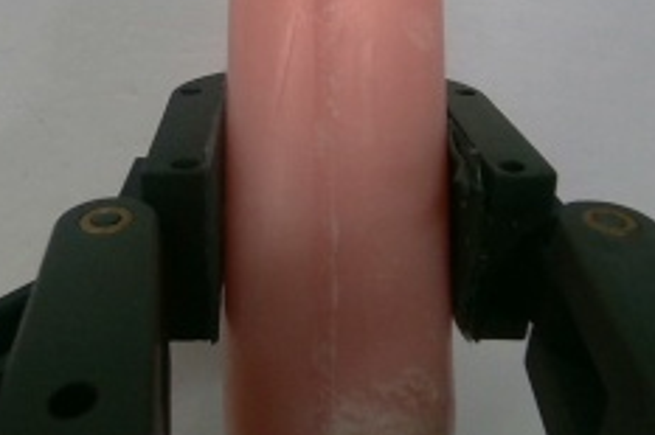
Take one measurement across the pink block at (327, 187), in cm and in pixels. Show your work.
Physical size ≈ 3.0 cm
Endpoints: (228, 190), (445, 185)
Size in the image = √((445 − 228)² + (190 − 185)²) = 217 px
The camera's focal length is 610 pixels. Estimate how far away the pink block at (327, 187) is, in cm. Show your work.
Depth = focal length × physical size / size in the image = 610 × 3.0 / 217 = 8.4 cm
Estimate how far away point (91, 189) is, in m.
0.126
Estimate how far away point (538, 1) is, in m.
0.139
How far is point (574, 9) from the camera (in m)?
0.140
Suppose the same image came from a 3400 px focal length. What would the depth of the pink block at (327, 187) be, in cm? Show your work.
Depth = focal length × physical size / size in the image = 3400 × 3.0 / 217 = 47.0 cm
